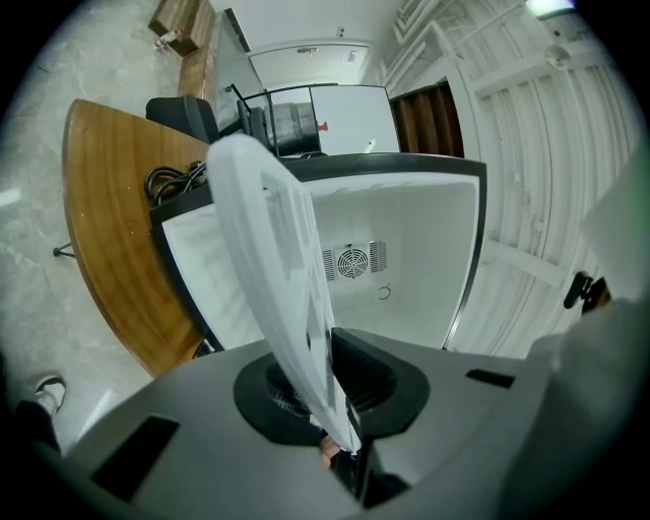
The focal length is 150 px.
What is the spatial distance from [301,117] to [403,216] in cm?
188.2

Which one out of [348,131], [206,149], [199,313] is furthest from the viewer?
[348,131]

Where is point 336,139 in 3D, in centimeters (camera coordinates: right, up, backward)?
(10.5, 118.0, -130.1)

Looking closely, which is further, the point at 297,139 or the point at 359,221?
the point at 297,139

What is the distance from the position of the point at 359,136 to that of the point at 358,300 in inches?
64.36

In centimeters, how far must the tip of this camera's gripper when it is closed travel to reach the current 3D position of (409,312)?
37.0

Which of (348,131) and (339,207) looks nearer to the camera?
(339,207)

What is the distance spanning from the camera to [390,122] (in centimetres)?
125.9

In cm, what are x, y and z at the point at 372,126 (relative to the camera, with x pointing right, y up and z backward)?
(47.9, 137.1, -126.8)

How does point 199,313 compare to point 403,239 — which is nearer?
point 199,313

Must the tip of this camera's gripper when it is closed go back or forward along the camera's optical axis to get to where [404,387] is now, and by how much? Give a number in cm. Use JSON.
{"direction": "back", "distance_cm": 6.5}

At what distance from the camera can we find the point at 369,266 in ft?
1.262

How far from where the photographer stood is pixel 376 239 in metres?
0.362

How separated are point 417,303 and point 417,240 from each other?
0.519 feet

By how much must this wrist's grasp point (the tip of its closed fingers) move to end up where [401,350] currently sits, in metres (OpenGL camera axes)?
(0.030, 0.006, 0.044)

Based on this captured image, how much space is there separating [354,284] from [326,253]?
0.118 m

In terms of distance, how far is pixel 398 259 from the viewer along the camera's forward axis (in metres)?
0.386

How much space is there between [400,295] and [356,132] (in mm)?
1636

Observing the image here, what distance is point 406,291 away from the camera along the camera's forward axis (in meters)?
0.397

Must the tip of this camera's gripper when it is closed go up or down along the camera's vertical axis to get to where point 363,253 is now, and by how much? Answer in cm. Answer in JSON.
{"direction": "up", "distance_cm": 6.5}

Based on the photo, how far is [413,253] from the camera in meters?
0.339

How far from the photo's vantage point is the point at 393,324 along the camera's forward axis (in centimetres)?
39.4

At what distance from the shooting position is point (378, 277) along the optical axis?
1.312 ft

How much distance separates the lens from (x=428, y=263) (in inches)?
11.31

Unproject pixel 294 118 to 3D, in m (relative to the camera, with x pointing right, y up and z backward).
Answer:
(-0.365, 1.596, -1.369)

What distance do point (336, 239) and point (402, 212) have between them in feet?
0.573

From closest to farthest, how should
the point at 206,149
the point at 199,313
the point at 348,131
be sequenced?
the point at 199,313 → the point at 206,149 → the point at 348,131
